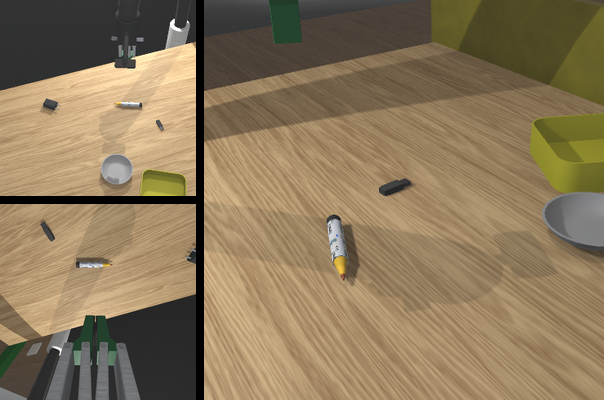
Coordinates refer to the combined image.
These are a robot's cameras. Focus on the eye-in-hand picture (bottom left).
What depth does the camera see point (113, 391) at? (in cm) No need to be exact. Maybe 45 cm.
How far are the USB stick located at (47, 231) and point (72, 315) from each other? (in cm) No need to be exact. 29 cm
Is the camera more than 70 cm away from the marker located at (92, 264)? nope
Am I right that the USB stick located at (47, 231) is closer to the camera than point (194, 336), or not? yep
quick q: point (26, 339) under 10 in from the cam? nope
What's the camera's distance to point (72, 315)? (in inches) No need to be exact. Approximately 17 in.
